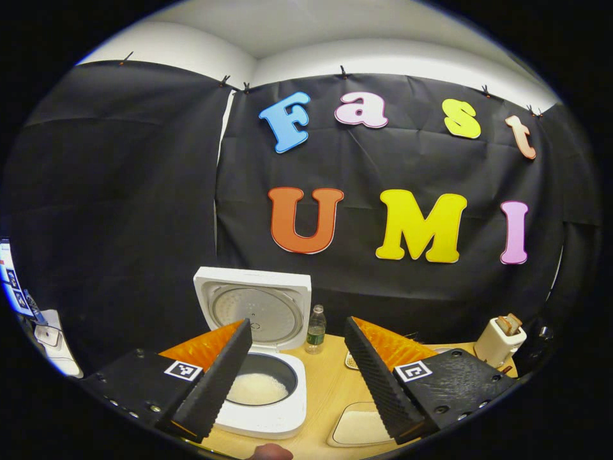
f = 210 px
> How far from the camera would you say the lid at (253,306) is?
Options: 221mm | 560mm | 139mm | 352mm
352mm
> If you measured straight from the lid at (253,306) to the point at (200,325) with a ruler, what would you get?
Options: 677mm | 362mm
677mm
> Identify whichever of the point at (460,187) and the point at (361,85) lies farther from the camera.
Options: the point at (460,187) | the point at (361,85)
the point at (361,85)
